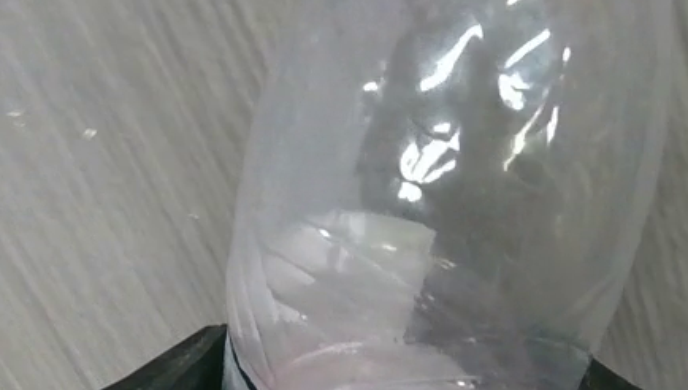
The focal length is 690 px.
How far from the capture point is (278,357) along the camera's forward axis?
105mm

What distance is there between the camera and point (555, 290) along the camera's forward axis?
106mm

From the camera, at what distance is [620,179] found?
4.64 inches

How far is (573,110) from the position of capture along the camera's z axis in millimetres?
105

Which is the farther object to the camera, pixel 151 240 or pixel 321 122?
pixel 151 240

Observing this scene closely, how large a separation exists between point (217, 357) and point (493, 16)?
7.8cm

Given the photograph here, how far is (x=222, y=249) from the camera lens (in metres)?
0.173

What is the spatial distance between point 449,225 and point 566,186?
21mm

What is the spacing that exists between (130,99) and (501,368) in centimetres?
11.0

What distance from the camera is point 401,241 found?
9.9 centimetres

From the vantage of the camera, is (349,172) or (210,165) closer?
(349,172)

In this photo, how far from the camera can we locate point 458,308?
0.099m

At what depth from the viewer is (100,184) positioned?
0.594ft

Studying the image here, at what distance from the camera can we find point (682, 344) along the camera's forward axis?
13.3 centimetres

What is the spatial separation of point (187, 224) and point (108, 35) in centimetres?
4.7

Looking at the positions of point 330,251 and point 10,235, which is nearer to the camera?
point 330,251

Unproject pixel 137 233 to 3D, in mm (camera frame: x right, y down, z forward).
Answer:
(-54, 10, 183)

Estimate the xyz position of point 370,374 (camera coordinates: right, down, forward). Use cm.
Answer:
(0.4, 2.7, 10.0)

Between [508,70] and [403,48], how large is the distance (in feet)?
0.052

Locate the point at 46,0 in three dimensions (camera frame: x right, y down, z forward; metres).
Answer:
(-0.067, -0.044, 0.165)

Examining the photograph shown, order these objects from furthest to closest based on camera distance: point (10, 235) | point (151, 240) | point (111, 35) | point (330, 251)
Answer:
point (10, 235) → point (151, 240) → point (111, 35) → point (330, 251)

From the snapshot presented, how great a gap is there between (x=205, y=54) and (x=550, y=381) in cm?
9.9

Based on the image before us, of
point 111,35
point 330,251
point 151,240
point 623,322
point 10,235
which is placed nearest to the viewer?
point 330,251
